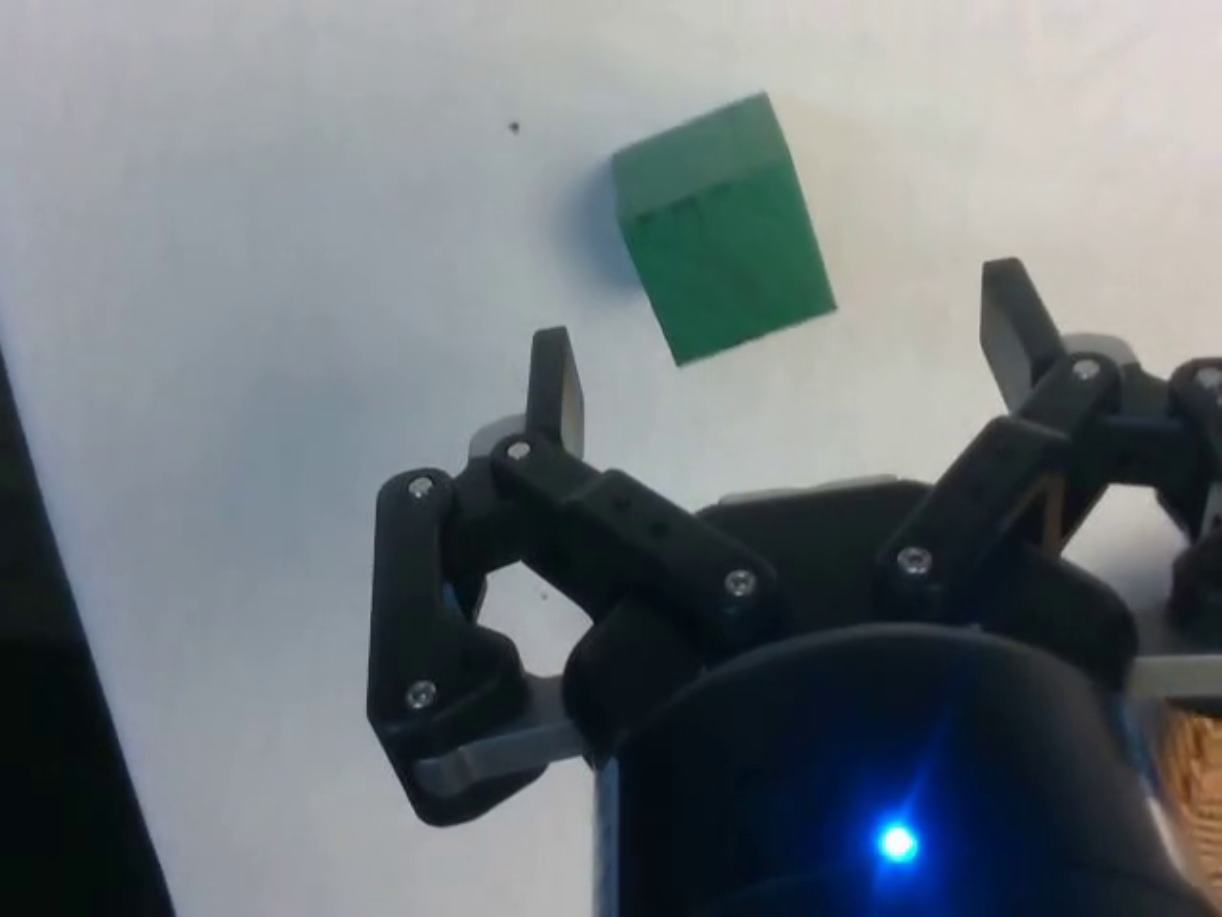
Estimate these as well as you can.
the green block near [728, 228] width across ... 46 mm
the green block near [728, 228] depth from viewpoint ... 301 mm
